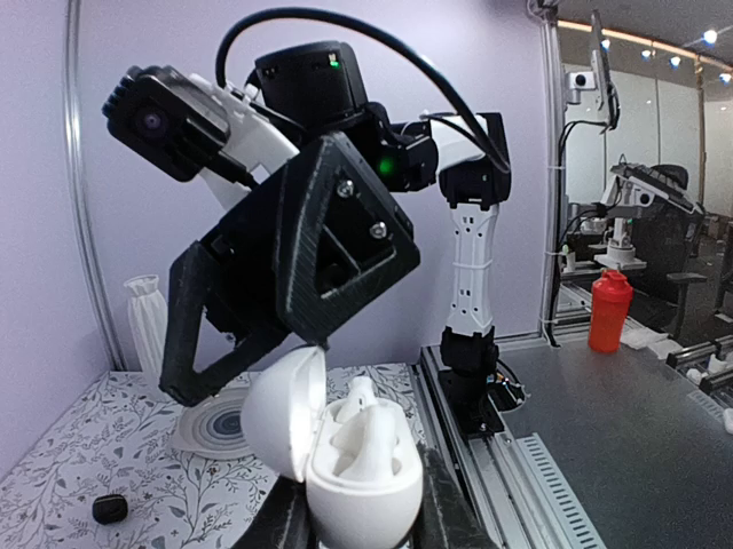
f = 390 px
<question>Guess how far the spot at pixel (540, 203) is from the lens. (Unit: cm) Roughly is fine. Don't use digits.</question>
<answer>seventy-six centimetres</answer>
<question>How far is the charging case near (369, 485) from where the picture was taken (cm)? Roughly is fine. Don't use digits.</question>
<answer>seven centimetres</answer>
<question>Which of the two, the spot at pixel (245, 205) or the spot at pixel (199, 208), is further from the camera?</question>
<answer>the spot at pixel (199, 208)</answer>
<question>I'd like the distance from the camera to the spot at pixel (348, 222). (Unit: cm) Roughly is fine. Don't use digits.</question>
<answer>fifteen centimetres</answer>
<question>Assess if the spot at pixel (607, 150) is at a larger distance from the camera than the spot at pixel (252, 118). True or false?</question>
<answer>true</answer>
